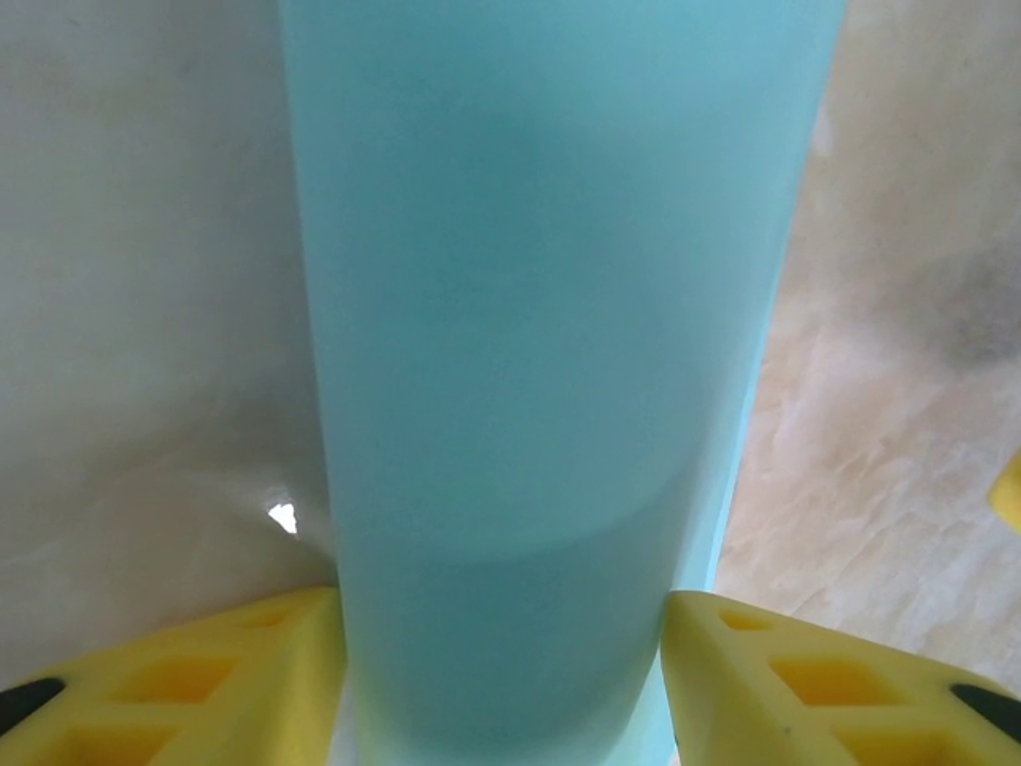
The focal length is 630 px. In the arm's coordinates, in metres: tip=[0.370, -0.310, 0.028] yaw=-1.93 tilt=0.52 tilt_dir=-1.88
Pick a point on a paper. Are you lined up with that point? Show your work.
Paper: pixel (527, 319)
Spot straight below the gripper: (505, 617)
Gap right in the picture: about -0.004 m
Gap up in the picture: about 0.051 m
Picture right, in the arm's axes = (cos(yaw), sin(yaw)) = (cos(-1.93), sin(-1.93)) = (-0.352, -0.936)
Picture up, in the arm's axes = (-sin(yaw), cos(yaw)) = (0.936, -0.352)
Move = gap right * picture right + gap up * picture up = -0.004 * (-0.352, -0.936) + 0.051 * (0.936, -0.352) = (0.049, -0.014) m
Target = tip + move = (0.370, -0.310) + (0.049, -0.014) = (0.419, -0.324) m
Length of the move = sqrt(0.049^2 + (-0.014)^2) = 0.051 m
Lined up (within 0.02 m)? 0.051 >= 0.02, so no
